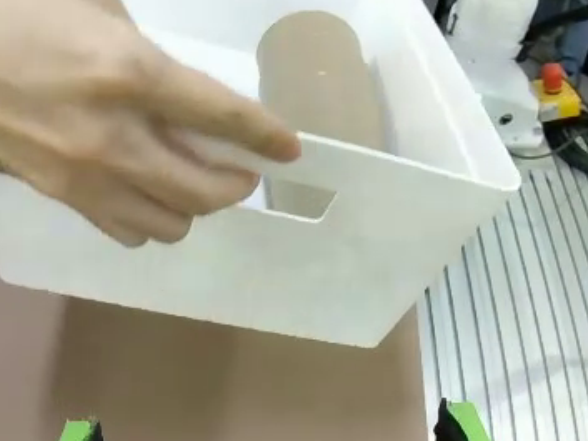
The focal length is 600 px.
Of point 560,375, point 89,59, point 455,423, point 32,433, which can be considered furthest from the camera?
point 560,375

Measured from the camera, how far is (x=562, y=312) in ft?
2.478

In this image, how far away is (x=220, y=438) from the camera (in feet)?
1.440

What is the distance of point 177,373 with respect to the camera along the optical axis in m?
0.467

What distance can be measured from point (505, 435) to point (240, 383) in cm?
34.7

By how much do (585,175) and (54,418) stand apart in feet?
2.942

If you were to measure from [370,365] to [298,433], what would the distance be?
90 millimetres

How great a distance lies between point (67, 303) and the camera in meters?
0.488

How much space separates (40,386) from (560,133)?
91.2 centimetres

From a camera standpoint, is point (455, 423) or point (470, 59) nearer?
point (455, 423)

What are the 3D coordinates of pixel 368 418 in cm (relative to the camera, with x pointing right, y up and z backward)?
(6.4, -16.0, -47.1)

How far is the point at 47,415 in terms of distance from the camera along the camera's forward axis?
0.423 m

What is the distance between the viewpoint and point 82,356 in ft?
1.512

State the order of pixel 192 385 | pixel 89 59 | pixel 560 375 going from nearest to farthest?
pixel 89 59
pixel 192 385
pixel 560 375

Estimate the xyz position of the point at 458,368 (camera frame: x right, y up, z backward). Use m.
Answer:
(0.197, -0.171, -0.678)

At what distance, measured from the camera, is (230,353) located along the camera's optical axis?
1.601 feet

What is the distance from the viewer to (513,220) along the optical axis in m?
0.849

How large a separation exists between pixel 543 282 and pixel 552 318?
2.27 inches

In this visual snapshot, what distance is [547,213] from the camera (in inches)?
34.29

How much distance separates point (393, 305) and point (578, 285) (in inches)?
22.41

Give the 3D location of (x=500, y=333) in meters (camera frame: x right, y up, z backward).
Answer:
(0.262, -0.138, -0.719)

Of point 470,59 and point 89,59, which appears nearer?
point 89,59
